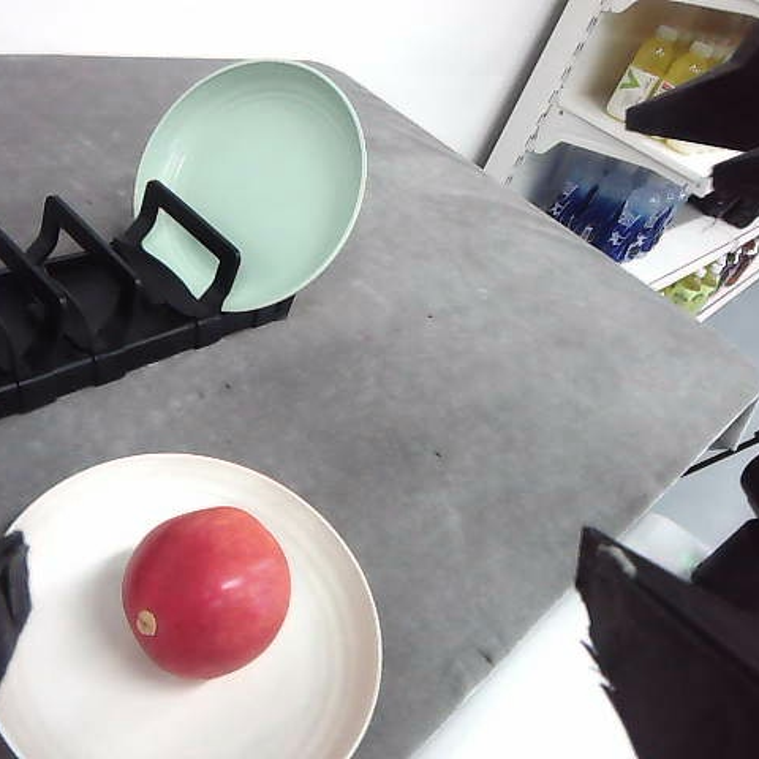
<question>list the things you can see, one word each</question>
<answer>plates, rack, table, tomato, bottles, shelves, gripper</answer>
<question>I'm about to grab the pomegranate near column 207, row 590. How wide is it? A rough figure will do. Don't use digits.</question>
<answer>Eight centimetres</answer>
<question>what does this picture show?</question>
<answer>a gray table with a round red fruit or vegetable on a white plate, a light green plate in a black rack, and shelves of bottled drinks in the background.</answer>
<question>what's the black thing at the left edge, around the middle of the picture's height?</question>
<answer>it's a black dish rack with upright slots.</answer>
